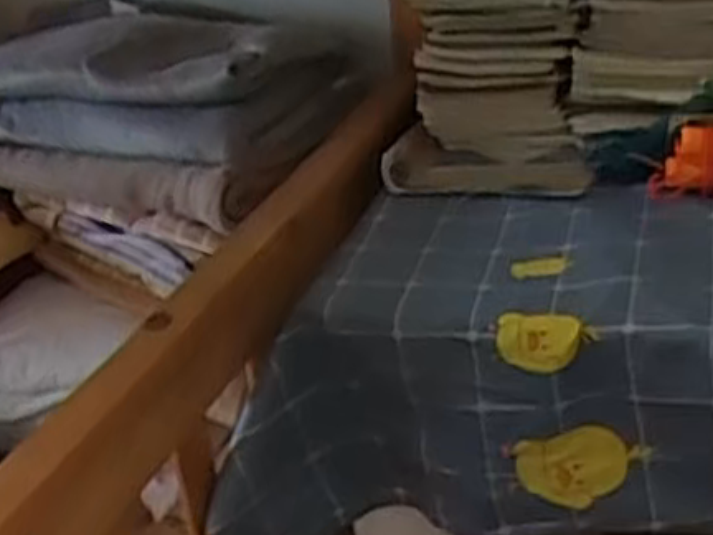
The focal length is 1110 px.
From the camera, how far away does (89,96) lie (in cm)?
154.0

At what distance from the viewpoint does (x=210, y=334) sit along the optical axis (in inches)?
45.92

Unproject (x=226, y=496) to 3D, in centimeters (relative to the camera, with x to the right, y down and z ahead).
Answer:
(-14.2, 25.1, 123.0)

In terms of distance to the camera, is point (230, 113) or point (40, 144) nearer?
point (230, 113)

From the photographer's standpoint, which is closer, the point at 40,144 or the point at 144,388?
the point at 144,388

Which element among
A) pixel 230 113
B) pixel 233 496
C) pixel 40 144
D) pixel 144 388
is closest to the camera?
pixel 144 388

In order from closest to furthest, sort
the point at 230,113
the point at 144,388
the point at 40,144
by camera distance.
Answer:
1. the point at 144,388
2. the point at 230,113
3. the point at 40,144

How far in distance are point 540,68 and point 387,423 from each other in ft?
1.584

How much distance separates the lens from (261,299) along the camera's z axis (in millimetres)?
1202

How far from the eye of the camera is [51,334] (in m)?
1.629

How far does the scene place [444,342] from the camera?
113.9 centimetres

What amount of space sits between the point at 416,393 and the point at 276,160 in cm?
51.2

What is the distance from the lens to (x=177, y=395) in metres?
1.158

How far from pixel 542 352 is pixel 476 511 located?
206 millimetres

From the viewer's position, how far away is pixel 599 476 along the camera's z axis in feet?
3.741

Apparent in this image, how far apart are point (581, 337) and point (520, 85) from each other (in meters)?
0.427

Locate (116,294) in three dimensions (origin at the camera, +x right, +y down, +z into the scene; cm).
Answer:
(-35.0, 3.9, 162.9)

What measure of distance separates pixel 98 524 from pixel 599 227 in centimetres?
60.9

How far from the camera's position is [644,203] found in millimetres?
1254

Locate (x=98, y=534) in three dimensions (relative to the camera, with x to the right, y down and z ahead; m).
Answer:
(-0.245, 0.253, 1.065)

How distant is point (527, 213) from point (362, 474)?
1.167 ft

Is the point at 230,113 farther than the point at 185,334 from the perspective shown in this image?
Yes

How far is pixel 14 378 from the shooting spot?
61.36 inches
